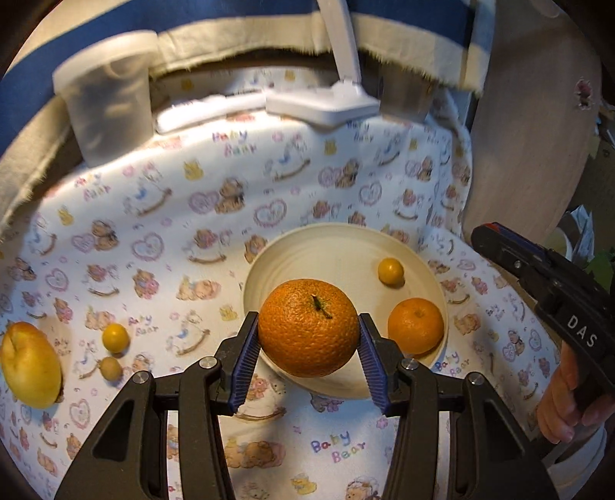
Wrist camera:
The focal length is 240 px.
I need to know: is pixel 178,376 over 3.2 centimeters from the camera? yes
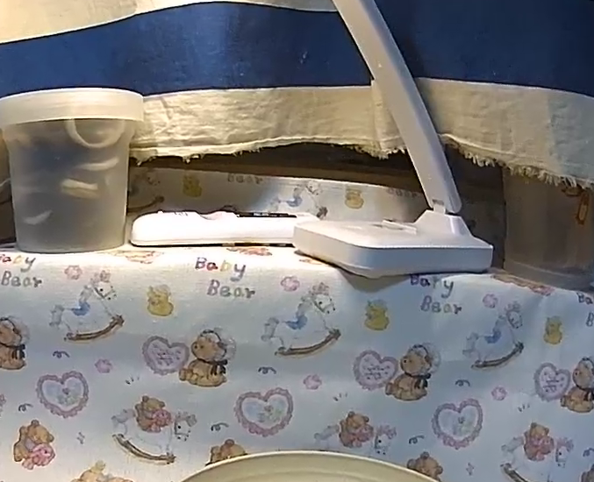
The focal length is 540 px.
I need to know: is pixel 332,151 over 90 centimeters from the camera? no
